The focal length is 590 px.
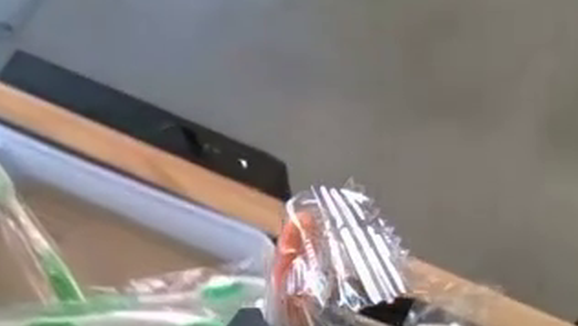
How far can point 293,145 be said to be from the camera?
1.338 m

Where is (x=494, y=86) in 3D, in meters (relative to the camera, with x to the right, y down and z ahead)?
(0.446, -0.162, 1.365)

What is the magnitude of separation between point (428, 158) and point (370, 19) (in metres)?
0.397

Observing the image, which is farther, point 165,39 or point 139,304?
point 165,39

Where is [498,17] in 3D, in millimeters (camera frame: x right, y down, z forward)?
(478, -331, 1457)

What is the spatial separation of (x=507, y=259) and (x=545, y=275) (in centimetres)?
7.4

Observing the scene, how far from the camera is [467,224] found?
3.998 ft

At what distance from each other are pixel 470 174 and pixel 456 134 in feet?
0.326

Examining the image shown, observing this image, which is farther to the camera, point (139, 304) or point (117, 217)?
point (117, 217)

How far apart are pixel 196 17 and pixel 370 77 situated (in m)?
0.476

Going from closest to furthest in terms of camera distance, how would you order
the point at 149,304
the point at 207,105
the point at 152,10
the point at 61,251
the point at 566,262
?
the point at 149,304 → the point at 61,251 → the point at 566,262 → the point at 207,105 → the point at 152,10

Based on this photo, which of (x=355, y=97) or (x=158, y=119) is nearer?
(x=158, y=119)

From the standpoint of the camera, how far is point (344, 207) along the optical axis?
0.120m

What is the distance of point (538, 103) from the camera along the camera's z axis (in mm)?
1336

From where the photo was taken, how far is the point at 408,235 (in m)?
1.218

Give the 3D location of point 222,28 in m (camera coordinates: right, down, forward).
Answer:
(-0.171, -0.333, 1.515)

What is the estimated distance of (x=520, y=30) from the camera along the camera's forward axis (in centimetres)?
143.2

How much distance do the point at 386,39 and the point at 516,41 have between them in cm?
28.6

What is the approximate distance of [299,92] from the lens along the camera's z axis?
4.604 feet

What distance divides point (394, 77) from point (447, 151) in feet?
0.714

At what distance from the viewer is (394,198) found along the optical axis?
125.8 cm

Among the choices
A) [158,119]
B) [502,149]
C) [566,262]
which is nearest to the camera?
[158,119]

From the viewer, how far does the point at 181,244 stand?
29.0cm
